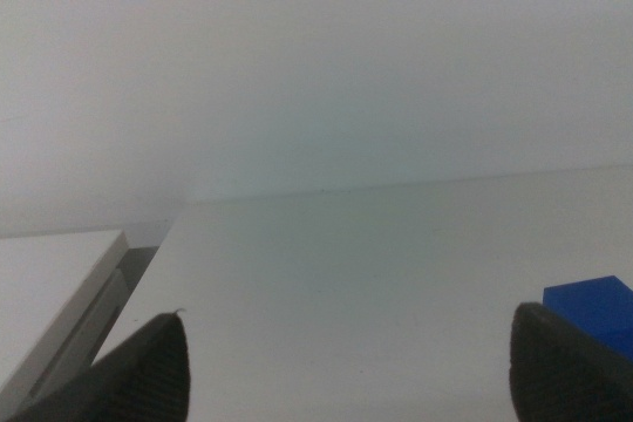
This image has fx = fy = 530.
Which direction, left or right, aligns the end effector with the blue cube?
right

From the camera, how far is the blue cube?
approx. 33.4 cm

